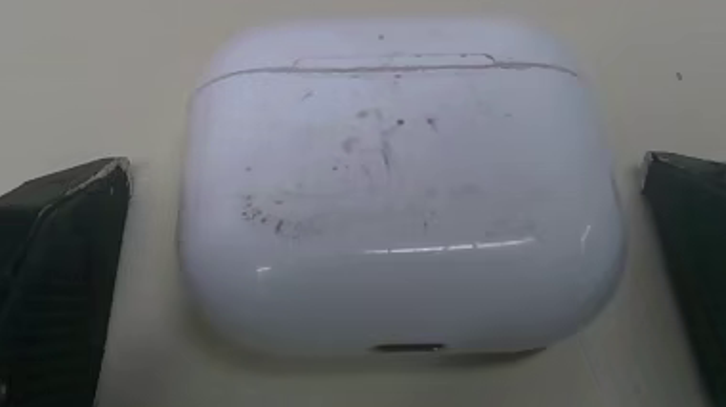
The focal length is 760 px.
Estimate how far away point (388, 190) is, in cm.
8.2
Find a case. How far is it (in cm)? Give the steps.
Pixel: (398, 184)
Edges: (182, 190), (618, 190)
Span in the image = 618 - 182 = 436 px
Physical span ≈ 5.0 cm
Depth = focal length × physical span / span in the image = 760 × 5.0 / 436 = 8.7 cm
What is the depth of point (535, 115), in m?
0.089
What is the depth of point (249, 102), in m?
0.090
